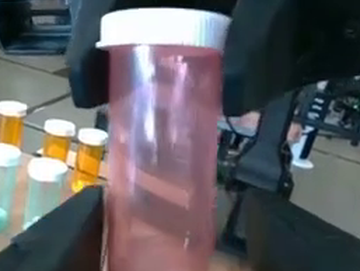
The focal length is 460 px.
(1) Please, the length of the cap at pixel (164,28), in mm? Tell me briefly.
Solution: I'd say 28 mm.
